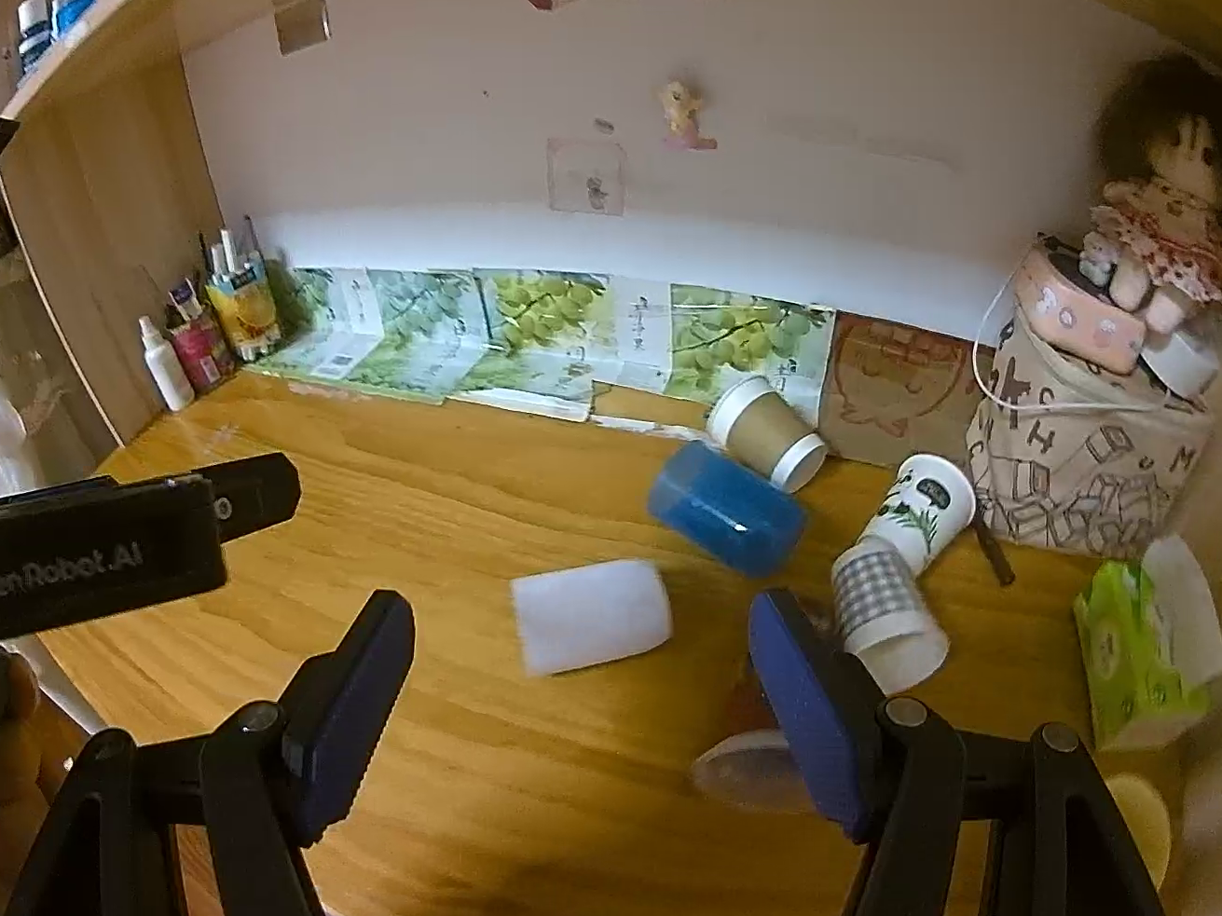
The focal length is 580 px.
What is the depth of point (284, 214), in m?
0.628
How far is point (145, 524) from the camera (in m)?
0.083
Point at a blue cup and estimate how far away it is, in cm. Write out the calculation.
Position in the image: (712, 500)
Edge pixels: (661, 469), (791, 550)
Size in the image = √((791 − 661)² + (550 − 469)²) = 153 px
True size ≈ 10.9 cm
Depth = focal length × true size / size in the image = 580 × 10.9 / 153 = 41.3 cm
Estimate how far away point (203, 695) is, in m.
0.337
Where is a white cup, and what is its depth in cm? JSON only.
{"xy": [929, 500], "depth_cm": 35.6}
